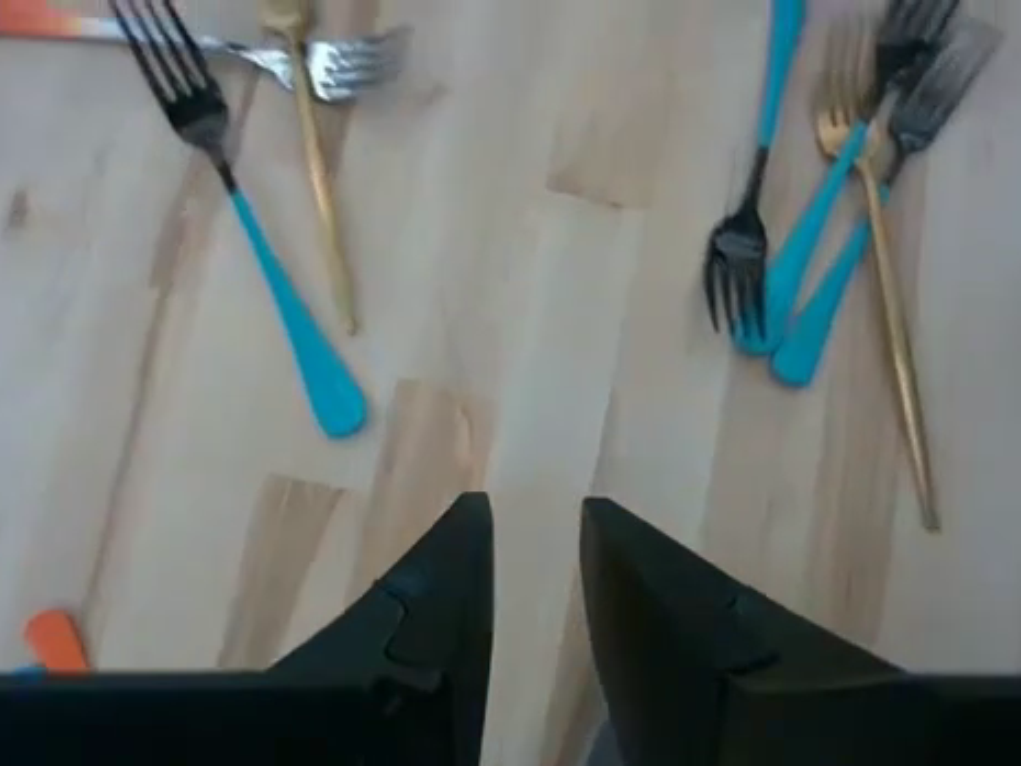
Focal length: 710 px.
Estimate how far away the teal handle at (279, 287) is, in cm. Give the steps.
Real span ≈ 11.3 cm
Edge pixels: (232, 192), (353, 433)
Span in the image = √((353 − 232)² + (433 − 192)²) = 270 px
Depth = focal length × real span / span in the image = 710 × 11.3 / 270 = 29.7 cm
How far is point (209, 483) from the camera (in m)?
0.286
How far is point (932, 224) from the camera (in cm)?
30.5
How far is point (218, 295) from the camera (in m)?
0.295
